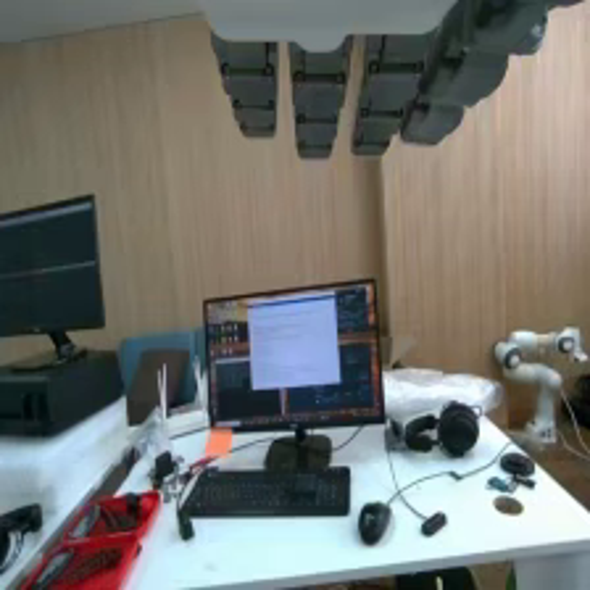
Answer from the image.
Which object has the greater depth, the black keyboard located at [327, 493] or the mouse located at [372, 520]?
The black keyboard.
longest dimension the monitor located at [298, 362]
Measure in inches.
It measures roughly 21 in.
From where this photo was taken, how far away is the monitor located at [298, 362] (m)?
1.10 m.
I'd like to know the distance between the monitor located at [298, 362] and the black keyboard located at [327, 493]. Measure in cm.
Close to 30 cm.
